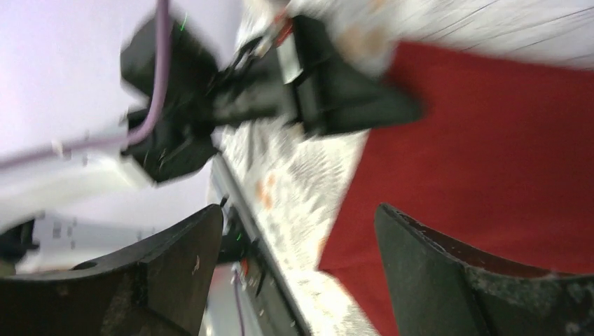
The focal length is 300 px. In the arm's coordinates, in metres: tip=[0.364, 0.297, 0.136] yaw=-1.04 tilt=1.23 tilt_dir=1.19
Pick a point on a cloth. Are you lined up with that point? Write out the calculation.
Cloth: pixel (483, 169)
Spot straight below the gripper: (458, 193)
Gap right in the picture ~ 0.018 m
Gap up in the picture ~ 0.017 m
Picture right, in the arm's axes = (cos(yaw), sin(yaw)) = (cos(-1.04), sin(-1.04)) = (0.506, -0.862)
Picture up, in the arm's axes = (-sin(yaw), cos(yaw)) = (0.862, 0.506)
Move = gap right * picture right + gap up * picture up = 0.018 * (0.506, -0.862) + 0.017 * (0.862, 0.506) = (0.024, -0.007) m
New position = tip + move = (0.364, 0.297) + (0.024, -0.007) = (0.388, 0.290) m
Distance to move = sqrt(0.024**2 + (-0.007)**2) = 0.025 m
Lined up (within 0.02 m)? 0.025 >= 0.02, so no
